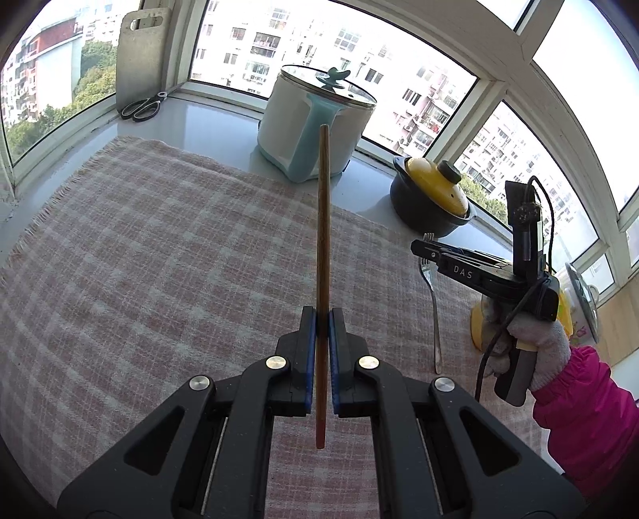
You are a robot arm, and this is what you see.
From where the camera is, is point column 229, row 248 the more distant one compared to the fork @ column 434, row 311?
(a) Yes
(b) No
b
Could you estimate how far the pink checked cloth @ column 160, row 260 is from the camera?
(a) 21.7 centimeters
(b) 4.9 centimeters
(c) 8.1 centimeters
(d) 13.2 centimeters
a
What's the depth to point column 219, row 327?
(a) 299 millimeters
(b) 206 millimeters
b
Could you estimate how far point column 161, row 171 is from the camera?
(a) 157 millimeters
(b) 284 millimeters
b
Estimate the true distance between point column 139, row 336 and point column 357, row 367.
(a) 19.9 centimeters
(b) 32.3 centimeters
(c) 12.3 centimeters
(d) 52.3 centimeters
a
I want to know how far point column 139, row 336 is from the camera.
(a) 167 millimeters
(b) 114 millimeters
a
